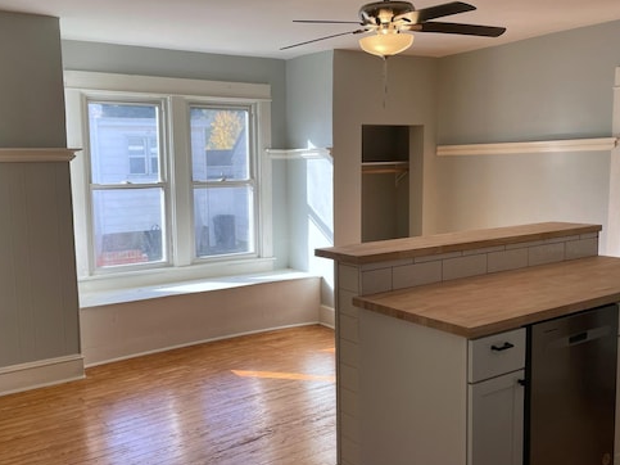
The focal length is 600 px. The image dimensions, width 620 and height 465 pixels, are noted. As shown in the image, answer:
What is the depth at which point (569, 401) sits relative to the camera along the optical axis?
7.77 ft

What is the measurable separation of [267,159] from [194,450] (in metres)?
3.14

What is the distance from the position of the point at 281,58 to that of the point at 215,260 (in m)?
1.96

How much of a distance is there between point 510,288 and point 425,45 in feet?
10.1

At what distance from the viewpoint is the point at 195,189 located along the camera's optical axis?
17.2 ft

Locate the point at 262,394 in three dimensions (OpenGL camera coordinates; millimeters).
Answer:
(-306, -1043, -3795)

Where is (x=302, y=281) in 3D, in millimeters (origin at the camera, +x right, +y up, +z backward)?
(-74, -453, -5443)

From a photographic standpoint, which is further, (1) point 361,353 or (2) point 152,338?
(2) point 152,338

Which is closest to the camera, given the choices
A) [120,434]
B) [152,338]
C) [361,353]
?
[361,353]

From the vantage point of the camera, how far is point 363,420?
2532 mm

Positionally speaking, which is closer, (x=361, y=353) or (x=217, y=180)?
(x=361, y=353)

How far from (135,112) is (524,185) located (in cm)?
330

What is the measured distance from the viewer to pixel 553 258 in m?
3.30

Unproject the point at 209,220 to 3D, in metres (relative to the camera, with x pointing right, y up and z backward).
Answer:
(-0.92, 0.11, -5.40)

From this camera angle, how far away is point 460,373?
2074mm

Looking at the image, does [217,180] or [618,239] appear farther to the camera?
[217,180]

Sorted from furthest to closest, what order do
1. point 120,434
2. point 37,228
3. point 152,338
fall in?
1. point 152,338
2. point 37,228
3. point 120,434

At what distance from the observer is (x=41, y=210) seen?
3802 millimetres

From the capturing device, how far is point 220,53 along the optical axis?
5.18 m

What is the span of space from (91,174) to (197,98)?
112 centimetres

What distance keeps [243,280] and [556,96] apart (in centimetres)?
296

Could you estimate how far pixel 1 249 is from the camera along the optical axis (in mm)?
3668

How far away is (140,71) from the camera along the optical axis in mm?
4806
